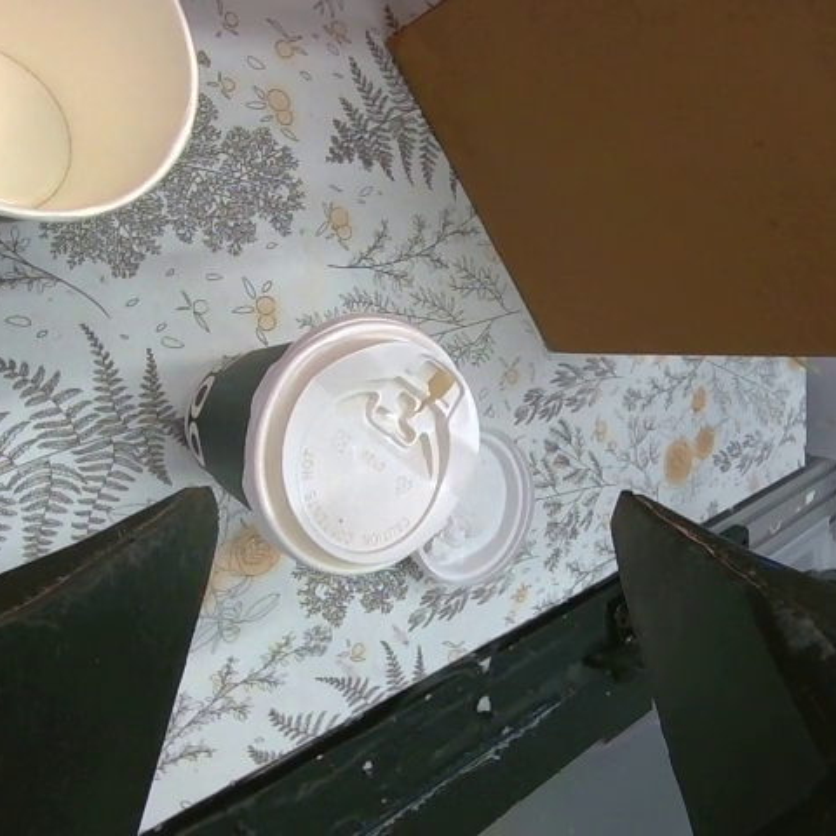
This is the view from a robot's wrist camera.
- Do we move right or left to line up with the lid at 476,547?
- Right
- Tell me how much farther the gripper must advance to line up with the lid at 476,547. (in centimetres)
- Roughly 12.4 centimetres
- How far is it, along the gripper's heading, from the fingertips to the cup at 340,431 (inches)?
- Roughly 2.4 inches
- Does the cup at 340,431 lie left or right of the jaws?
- Left
